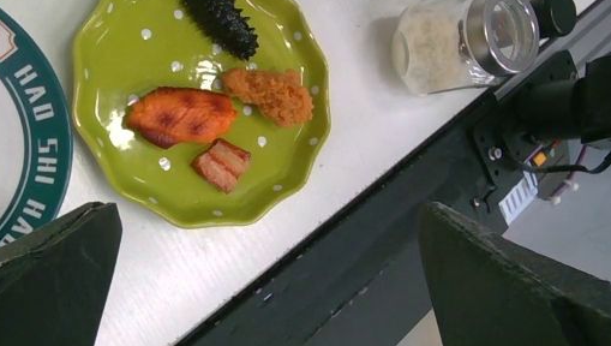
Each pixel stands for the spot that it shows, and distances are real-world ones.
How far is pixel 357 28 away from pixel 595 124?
229 millimetres

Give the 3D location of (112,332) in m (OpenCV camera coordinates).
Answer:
(-0.130, 0.107, 0.347)

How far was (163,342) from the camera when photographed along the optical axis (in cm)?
36.6

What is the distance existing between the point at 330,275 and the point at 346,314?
38 mm

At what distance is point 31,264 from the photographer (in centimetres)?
9.5

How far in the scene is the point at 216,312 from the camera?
1.312 ft

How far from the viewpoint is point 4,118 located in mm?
305

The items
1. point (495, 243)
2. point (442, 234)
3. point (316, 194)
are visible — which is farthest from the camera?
point (316, 194)

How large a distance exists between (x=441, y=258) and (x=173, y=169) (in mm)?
261

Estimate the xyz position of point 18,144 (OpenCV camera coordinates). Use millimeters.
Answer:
(-177, -17, 309)

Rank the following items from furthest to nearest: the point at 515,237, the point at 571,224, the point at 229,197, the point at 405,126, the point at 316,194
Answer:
the point at 571,224
the point at 515,237
the point at 405,126
the point at 316,194
the point at 229,197

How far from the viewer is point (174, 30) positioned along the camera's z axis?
1.187ft

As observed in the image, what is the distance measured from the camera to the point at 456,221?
12.6cm

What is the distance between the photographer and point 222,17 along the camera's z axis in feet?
1.178

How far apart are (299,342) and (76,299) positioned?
332 millimetres

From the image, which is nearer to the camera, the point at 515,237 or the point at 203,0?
the point at 203,0

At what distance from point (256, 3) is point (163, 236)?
188 millimetres

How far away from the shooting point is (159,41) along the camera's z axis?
35.6cm

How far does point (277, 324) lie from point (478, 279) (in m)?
0.327

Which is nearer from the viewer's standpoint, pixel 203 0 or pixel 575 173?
pixel 203 0

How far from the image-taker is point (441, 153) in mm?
514

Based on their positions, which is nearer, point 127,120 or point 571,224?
point 127,120

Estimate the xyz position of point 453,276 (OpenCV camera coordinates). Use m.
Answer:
(0.034, 0.024, 0.126)
